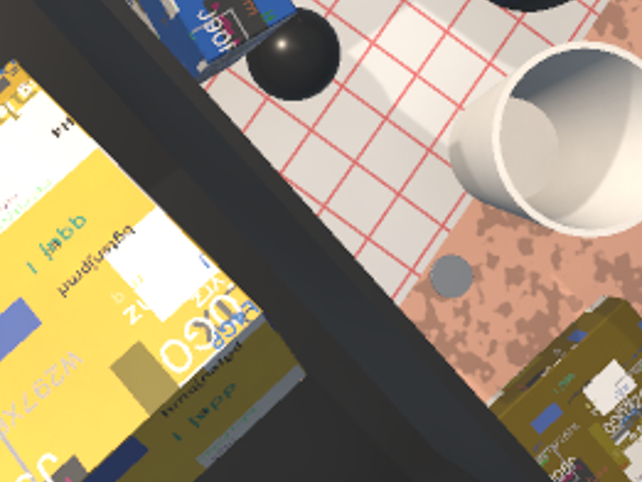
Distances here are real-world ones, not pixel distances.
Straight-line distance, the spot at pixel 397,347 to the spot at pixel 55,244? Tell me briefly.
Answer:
That's roughly 0.130 m.
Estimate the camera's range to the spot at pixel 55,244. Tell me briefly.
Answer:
The camera is 0.445 m from the spot at pixel 55,244.
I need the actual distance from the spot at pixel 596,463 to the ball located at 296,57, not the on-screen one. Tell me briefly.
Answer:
Around 0.228 m.
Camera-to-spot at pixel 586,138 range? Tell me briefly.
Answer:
0.570 m.
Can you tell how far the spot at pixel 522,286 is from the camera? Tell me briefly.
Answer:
The depth is 0.595 m.
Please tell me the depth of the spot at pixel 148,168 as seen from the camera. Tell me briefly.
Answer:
The camera is 0.552 m from the spot at pixel 148,168.
